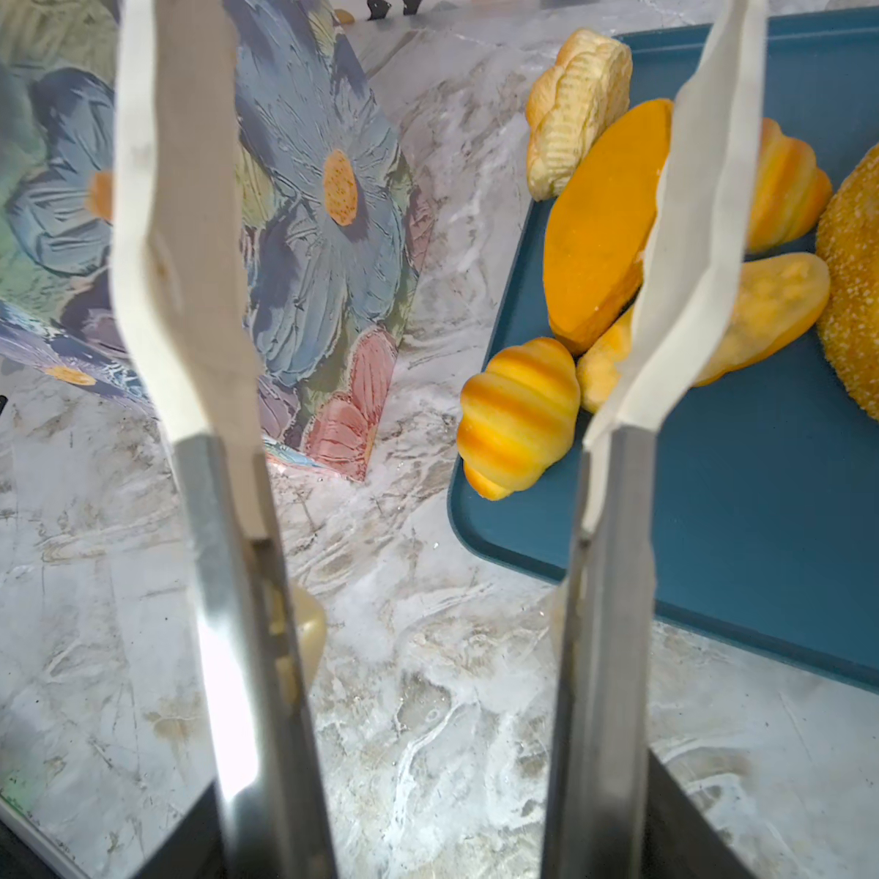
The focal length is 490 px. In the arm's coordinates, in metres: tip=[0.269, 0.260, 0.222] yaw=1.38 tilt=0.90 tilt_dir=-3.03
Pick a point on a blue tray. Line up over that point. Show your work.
Blue tray: at (845, 541)
Going straight down, the gripper lands at: (568, 669)
Offset right in the image ~ 0.141 m
Offset up in the image ~ 0.056 m
Image right, in the arm's axes = (cos(yaw), sin(yaw)) = (cos(1.38), sin(1.38)) = (0.190, 0.982)
Image up, in the arm's axes = (-sin(yaw), cos(yaw)) = (-0.982, 0.190)
Move = offset right * image right + offset up * image up = 0.141 * (0.190, 0.982) + 0.056 * (-0.982, 0.190) = (-0.028, 0.149) m
New position = tip + move = (0.269, 0.260) + (-0.028, 0.149) = (0.241, 0.409) m
Length of the move = sqrt((-0.028)**2 + 0.149**2) = 0.152 m
Lined up before moving (within 0.02 m)? 0.152 >= 0.02, so no
